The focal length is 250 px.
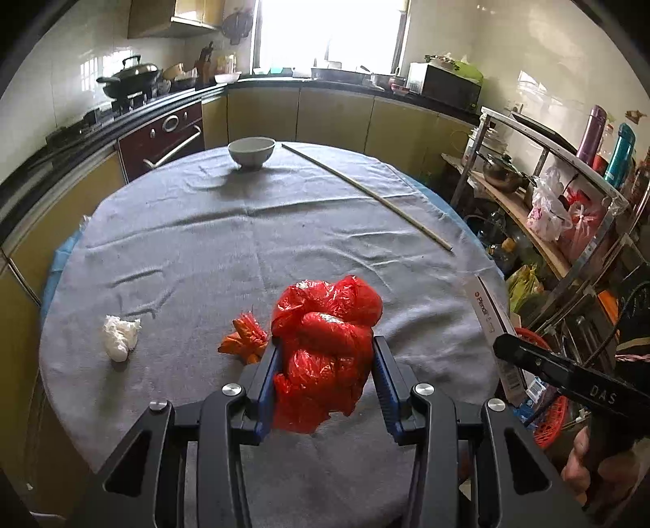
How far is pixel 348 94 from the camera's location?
1.12m

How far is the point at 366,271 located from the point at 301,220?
0.478 ft

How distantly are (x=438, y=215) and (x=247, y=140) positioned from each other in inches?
19.22

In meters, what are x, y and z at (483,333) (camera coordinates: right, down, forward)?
(0.215, 0.074, 0.283)

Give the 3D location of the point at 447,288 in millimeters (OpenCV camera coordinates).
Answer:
(182, 15, 339)

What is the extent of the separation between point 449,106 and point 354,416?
1.81 m

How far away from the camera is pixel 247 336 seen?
232 mm

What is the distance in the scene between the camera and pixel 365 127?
1262 mm

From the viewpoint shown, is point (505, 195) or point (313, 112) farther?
point (313, 112)

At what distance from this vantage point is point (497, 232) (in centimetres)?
90.8

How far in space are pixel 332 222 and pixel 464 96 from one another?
1.65 m

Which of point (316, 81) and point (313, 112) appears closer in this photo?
point (316, 81)

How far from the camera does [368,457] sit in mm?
186

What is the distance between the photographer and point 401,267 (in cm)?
36.0

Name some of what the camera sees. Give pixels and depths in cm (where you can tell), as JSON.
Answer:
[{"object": "cluttered shelf rack", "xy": [561, 195]}, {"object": "crumpled white tissue", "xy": [120, 335], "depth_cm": 20.4}, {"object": "long thin stick", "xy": [367, 191], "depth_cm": 50.3}, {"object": "small orange wrapper", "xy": [246, 337], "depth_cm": 23.2}, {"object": "white bowl", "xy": [252, 151], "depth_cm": 48.3}, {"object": "grey tablecloth", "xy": [228, 252], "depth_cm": 34.3}]

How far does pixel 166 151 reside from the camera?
0.66 metres

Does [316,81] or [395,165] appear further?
[395,165]

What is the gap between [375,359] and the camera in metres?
0.10
